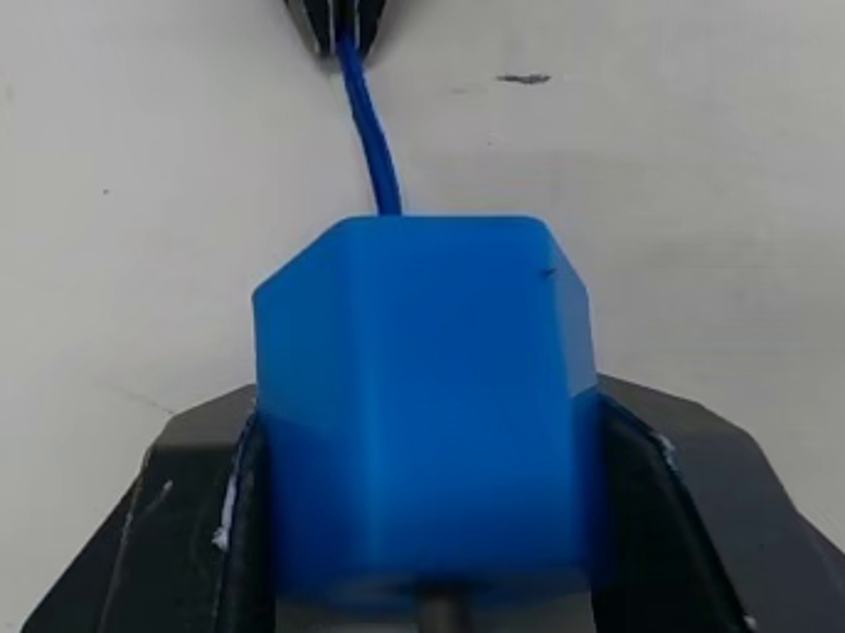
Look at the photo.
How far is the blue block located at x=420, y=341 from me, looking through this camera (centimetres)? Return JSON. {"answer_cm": 7.5}
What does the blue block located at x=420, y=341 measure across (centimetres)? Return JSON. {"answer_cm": 2.8}
